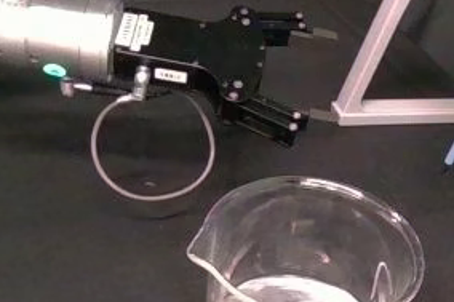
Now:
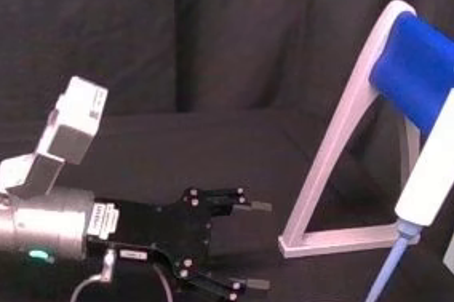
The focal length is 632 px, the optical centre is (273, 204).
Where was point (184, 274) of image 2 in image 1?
[234, 96]
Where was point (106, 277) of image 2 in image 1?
[137, 96]
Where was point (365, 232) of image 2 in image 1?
[430, 104]
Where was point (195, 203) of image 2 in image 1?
[247, 23]
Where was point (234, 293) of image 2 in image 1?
[294, 123]
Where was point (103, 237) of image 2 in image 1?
[134, 49]
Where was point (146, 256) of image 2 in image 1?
[185, 78]
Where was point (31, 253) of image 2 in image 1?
[45, 67]
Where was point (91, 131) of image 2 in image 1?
out of view
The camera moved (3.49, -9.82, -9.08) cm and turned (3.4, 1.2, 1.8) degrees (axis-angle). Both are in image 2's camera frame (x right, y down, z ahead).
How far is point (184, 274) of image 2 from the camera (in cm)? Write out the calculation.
Match in image 1: (234, 96)
Lens distortion: small
Without the rotation = (234, 96) rotated by (-3.4, -1.2, -1.8) degrees = (218, 136)
Disparity in y = 136 - 274 = -138 px
Pixels from centre = 136 - 204 = -68 px
Depth = (focal length * move down - pixels from centre * move ahead) / disparity = (632 * (-9.82) - (-68) * (-9.08)) / (-138) = (-6206.24 - 617.44) / (-138) = -6823.68 / (-138) = 49.4 cm
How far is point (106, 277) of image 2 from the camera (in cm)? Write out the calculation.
Match in image 1: (137, 96)
Lens distortion: small
Without the rotation = (137, 96) rotated by (-3.4, -1.2, -1.8) degrees = (122, 138)
Disparity in y = 138 - 277 = -139 px
Pixels from centre = 138 - 204 = -66 px
Depth = (focal length * move down - pixels from centre * move ahead) / disparity = (632 * (-9.82) - (-66) * (-9.08)) / (-139) = (-6206.24 - 599.28) / (-139) = -6805.52 / (-139) = 49.0 cm
